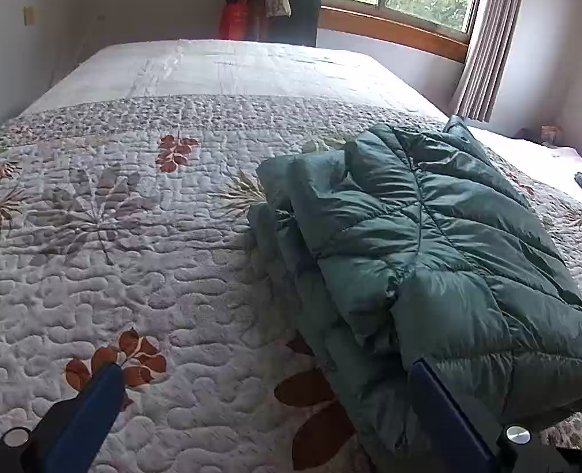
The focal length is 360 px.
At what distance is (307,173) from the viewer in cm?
24.9

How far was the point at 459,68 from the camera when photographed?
2.03 m

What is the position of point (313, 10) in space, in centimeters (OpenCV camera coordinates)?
(13.0, -111.7, 149.3)

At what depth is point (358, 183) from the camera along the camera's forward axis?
24.9 centimetres

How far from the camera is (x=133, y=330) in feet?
0.80

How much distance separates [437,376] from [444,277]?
0.09 meters

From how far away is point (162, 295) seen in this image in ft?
0.90

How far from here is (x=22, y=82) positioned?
1102 millimetres

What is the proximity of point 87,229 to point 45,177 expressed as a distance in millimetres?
153

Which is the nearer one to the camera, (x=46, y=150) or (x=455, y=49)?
(x=46, y=150)

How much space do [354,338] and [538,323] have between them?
107 millimetres

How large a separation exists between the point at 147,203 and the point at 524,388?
1.218 ft

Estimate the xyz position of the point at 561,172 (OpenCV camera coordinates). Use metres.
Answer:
(1.571, -0.397, 1.585)

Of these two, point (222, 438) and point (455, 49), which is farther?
point (455, 49)

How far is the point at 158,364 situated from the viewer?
227 millimetres

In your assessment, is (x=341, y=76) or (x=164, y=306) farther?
(x=341, y=76)

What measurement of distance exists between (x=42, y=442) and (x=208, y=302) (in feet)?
0.73

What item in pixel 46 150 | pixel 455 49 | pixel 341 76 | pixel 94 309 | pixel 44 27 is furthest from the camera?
pixel 455 49

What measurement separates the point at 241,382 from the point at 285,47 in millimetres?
1178

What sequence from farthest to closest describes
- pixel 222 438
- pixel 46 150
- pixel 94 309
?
pixel 46 150, pixel 94 309, pixel 222 438

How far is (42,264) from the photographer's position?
278 mm

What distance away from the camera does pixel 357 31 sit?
184.5 centimetres

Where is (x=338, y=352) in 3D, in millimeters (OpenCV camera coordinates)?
(28, 66, 194)
